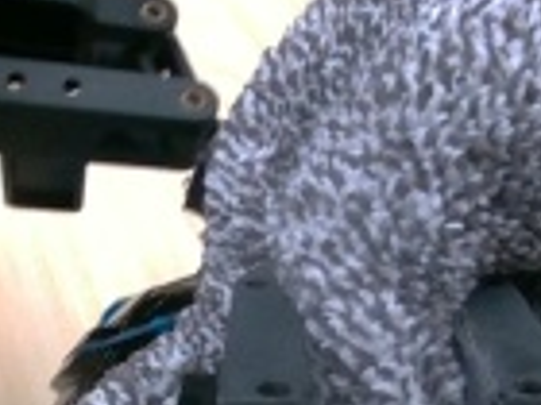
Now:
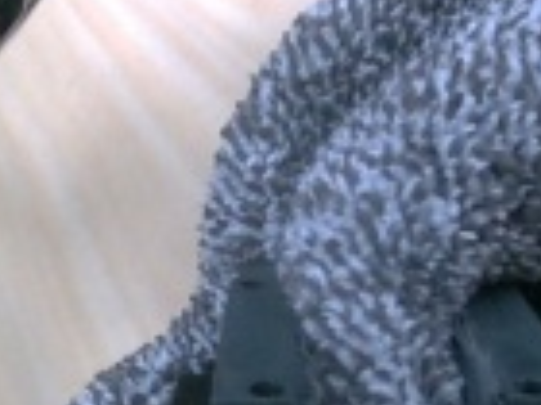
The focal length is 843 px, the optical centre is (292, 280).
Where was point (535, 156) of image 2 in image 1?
moved
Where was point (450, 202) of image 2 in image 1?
moved
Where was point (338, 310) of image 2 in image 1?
moved
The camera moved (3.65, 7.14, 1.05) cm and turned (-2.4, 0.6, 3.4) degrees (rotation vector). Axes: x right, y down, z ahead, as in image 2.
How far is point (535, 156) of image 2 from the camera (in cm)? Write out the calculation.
Same point in image 1: it moved, so can't triangulate
Depth by eye ≈ 8.1 cm
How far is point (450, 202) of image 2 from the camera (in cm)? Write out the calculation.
Same point in image 1: it moved, so can't triangulate
Depth by eye ≈ 8.4 cm
